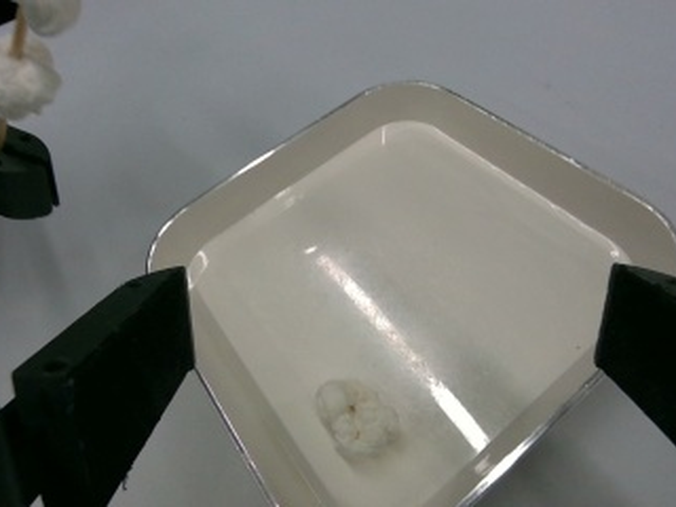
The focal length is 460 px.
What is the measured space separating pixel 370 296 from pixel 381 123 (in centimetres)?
9.4

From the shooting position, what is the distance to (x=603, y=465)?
0.126m

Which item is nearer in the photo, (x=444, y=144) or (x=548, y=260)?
(x=548, y=260)

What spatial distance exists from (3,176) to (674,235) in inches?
8.43

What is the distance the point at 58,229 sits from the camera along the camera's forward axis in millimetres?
233

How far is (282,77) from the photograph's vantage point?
27.0cm

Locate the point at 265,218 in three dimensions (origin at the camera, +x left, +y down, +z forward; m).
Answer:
(0.032, -0.015, 0.205)

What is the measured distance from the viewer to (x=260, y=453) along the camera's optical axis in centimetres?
14.3

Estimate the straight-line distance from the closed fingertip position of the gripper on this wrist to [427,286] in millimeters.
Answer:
59

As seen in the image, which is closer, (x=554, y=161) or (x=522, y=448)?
(x=522, y=448)

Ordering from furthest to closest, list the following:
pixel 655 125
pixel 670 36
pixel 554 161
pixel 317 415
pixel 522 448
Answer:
pixel 670 36 > pixel 655 125 > pixel 554 161 > pixel 317 415 > pixel 522 448

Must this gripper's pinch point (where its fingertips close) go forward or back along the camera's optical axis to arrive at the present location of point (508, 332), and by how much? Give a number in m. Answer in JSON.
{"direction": "forward", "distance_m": 0.038}

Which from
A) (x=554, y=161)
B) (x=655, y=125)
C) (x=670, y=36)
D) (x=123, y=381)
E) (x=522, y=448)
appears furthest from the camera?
(x=670, y=36)

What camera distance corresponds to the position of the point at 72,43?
1.161ft

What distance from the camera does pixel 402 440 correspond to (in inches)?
5.46

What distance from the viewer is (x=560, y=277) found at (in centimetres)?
15.8

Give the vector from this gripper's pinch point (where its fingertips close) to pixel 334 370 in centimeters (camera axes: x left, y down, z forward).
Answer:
(1.3, 3.3, 4.5)

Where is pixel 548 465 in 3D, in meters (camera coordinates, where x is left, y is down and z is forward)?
(-0.060, 0.061, 0.129)

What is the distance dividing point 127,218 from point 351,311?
0.421 feet

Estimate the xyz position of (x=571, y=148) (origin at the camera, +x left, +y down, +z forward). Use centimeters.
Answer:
(-10.0, -4.5, 19.3)

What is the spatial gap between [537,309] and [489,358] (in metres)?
0.025

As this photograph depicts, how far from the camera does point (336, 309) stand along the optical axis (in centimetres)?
17.0

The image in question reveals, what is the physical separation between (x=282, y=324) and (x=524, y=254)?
9.3cm

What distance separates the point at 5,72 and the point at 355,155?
13.4cm

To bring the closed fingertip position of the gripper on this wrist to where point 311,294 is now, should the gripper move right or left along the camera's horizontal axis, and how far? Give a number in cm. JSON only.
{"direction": "left", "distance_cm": 2.2}

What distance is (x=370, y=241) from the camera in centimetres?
18.5

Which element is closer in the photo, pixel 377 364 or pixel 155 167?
pixel 377 364
